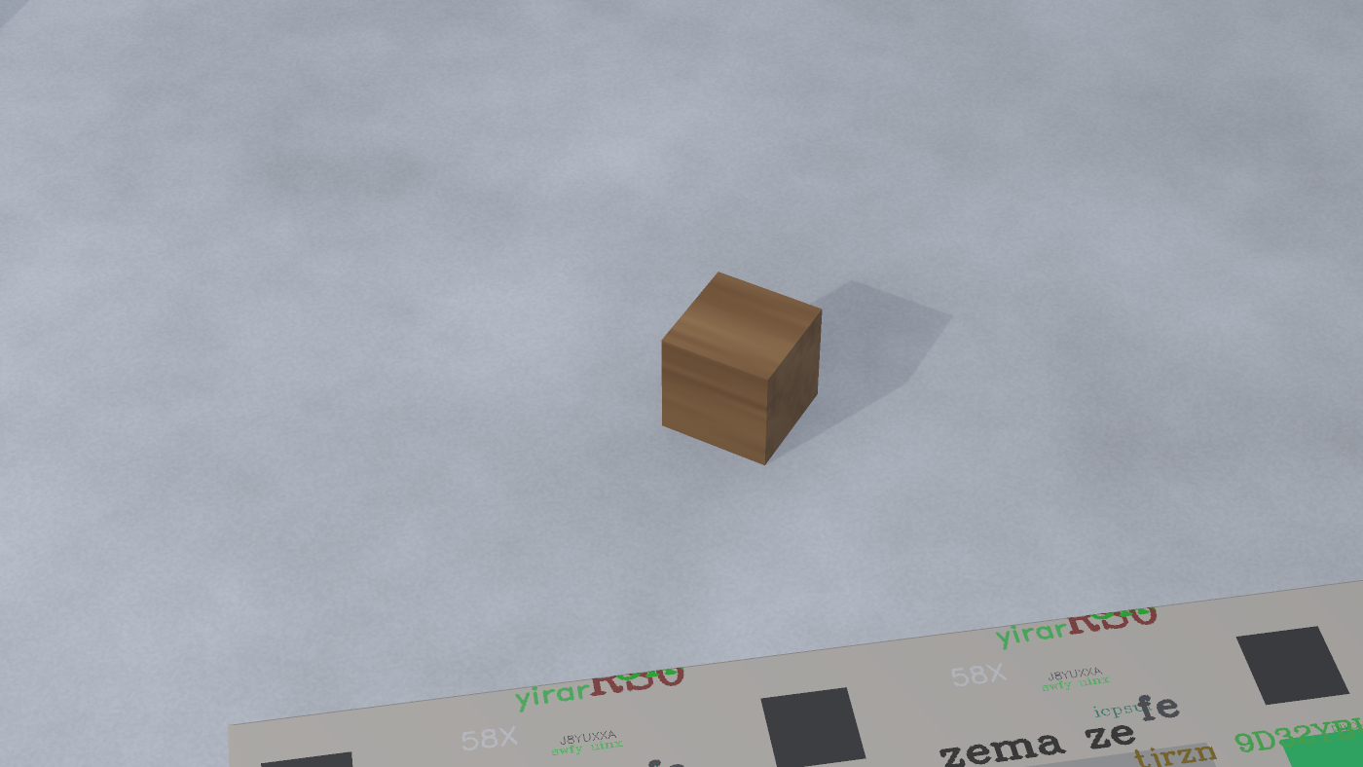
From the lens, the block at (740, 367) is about 42 cm away.
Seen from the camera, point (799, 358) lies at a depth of 43 cm.
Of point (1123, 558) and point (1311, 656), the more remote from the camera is point (1123, 558).
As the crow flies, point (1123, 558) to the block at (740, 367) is 8 cm.
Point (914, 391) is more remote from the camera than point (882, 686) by 17 cm.
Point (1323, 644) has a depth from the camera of 29 cm.
